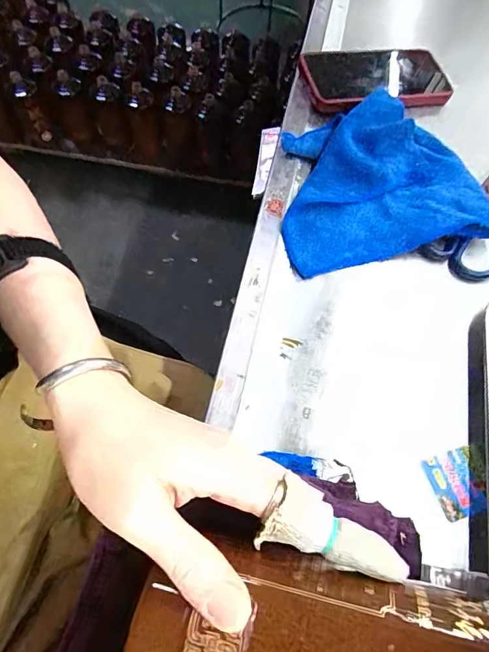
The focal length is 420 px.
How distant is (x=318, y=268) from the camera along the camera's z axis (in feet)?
1.23

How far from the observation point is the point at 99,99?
3.695 ft

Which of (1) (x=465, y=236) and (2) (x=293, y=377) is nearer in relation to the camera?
(2) (x=293, y=377)

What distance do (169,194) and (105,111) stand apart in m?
0.27

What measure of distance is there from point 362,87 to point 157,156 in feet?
2.83

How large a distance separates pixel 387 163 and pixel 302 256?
5.42 inches

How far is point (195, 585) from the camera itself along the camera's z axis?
167 millimetres

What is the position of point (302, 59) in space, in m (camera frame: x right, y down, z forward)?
(0.063, -0.285, 0.455)

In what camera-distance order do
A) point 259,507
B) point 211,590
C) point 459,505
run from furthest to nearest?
point 459,505, point 259,507, point 211,590

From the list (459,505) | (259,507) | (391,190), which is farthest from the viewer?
(391,190)

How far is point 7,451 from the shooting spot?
1.045ft

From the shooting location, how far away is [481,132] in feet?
4.20

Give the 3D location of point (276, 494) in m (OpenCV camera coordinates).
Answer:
(0.015, 0.076, 0.189)

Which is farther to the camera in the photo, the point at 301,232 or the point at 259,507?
the point at 301,232

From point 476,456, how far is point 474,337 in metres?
0.10

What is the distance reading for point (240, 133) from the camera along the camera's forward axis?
1.14m

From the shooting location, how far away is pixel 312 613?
0.17m

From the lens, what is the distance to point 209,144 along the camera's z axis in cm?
117.9

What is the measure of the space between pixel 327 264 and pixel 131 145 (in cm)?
102.4

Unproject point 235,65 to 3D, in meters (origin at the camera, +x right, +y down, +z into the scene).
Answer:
(-0.021, -0.705, 1.157)

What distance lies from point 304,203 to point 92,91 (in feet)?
3.26

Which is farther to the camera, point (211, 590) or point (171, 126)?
point (171, 126)

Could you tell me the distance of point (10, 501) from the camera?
0.31 m
